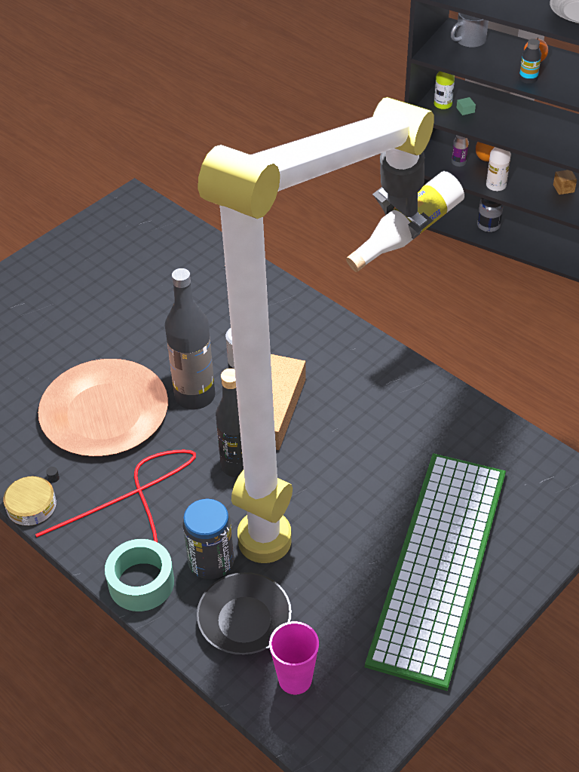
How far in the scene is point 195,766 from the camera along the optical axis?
245.5 centimetres

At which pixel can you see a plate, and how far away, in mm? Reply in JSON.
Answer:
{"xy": [242, 612], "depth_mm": 1878}

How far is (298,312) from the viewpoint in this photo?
234.0 cm

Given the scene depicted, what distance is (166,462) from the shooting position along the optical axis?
6.859 ft

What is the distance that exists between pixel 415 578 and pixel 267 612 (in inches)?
9.64

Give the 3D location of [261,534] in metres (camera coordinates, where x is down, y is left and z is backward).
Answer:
(0.241, 0.046, -1.913)

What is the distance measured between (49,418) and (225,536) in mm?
477

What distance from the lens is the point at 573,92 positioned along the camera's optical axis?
3.080 meters

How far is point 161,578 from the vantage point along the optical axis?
73.68 inches

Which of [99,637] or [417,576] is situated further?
[99,637]

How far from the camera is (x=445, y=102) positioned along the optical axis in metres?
3.341

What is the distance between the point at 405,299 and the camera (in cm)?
338.4

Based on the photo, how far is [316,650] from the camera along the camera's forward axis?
5.621 ft

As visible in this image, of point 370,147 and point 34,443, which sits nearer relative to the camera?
point 370,147

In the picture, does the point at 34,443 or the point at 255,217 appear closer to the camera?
the point at 255,217

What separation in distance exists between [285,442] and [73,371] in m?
0.432

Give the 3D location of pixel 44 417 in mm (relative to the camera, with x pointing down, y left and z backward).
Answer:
(57, 446, -2144)

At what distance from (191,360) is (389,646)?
609 mm
